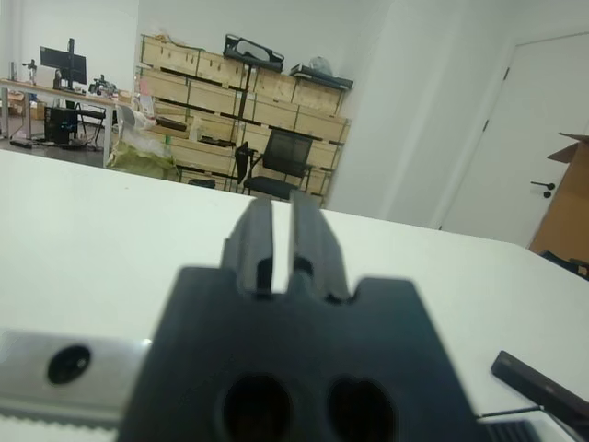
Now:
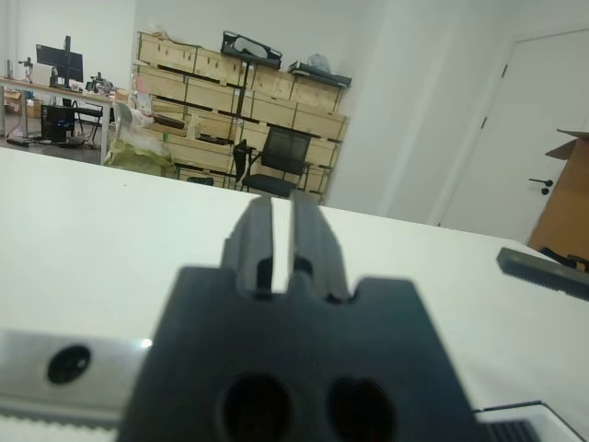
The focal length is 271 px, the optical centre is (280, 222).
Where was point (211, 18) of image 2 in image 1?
[213, 22]
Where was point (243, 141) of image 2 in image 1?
[245, 143]
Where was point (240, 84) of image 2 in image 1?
[242, 86]
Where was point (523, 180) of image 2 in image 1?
[524, 183]
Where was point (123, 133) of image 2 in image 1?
[126, 136]
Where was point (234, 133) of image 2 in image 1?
[236, 136]
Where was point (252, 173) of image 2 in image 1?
[254, 175]
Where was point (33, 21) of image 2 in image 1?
[37, 24]
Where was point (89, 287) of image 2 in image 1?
[90, 291]
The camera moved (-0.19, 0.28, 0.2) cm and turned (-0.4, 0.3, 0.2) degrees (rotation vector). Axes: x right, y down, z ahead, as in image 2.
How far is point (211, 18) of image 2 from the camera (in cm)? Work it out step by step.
Match in image 1: (213, 22)
Lens distortion: small
Without the rotation = (213, 22) rotated by (0.4, -0.3, -0.2) degrees = (210, 19)
Parallax in x = 210 - 211 = -1 px, too small to triangulate
Depth ~ 260.8 cm
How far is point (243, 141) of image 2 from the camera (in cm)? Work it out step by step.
Match in image 1: (245, 143)
Lens distortion: small
Without the rotation = (245, 143) rotated by (0.4, -0.3, -0.2) degrees = (243, 141)
Parallax in x = 243 - 243 = 0 px, too small to triangulate
Depth ~ 238.4 cm
